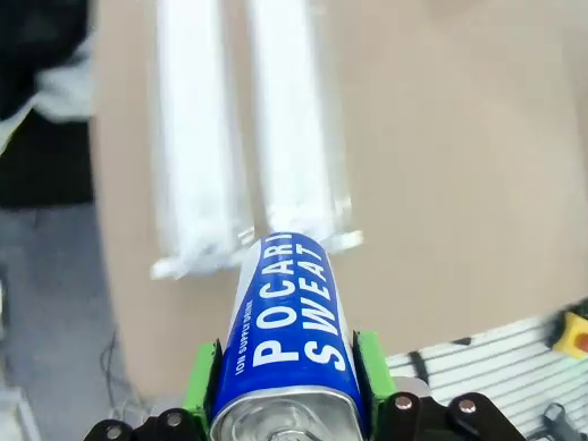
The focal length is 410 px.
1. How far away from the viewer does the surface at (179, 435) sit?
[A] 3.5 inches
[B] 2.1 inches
[A]
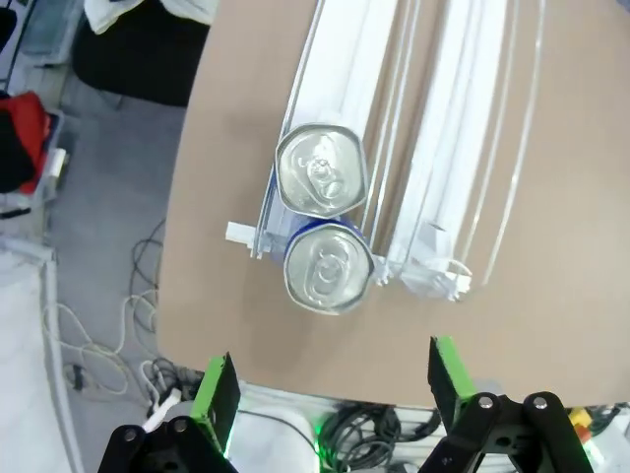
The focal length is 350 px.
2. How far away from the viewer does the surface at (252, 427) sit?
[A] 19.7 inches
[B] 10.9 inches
[A]
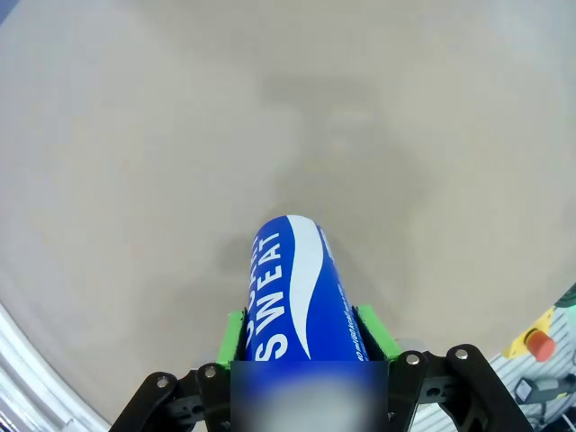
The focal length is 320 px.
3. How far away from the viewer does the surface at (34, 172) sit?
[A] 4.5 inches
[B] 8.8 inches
[B]
